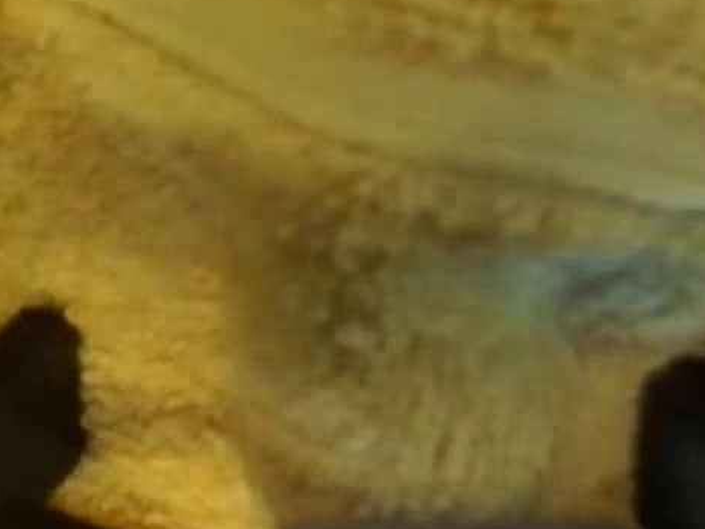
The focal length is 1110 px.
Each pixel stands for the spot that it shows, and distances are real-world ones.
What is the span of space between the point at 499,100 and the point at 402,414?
40 millimetres

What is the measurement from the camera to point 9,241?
134 mm

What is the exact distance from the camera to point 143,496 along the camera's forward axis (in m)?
0.144

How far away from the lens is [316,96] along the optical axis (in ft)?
0.415

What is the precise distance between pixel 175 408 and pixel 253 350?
0.042 feet

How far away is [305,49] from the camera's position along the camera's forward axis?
4.93 inches

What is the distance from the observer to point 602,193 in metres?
0.128

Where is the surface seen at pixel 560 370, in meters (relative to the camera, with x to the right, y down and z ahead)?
(0.024, 0.012, 0.140)

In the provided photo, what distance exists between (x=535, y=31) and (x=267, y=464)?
0.061 m

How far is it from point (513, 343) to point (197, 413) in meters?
0.039

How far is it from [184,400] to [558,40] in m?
0.062

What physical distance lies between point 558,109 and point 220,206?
3.9 cm

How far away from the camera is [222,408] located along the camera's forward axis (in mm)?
140

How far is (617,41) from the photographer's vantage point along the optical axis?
0.406ft

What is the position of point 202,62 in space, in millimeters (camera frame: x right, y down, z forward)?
(-17, -23, 126)

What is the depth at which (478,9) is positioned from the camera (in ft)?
0.400

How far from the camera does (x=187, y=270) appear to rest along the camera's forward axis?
136 millimetres

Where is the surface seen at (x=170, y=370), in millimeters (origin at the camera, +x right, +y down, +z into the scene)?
(-23, 13, 139)
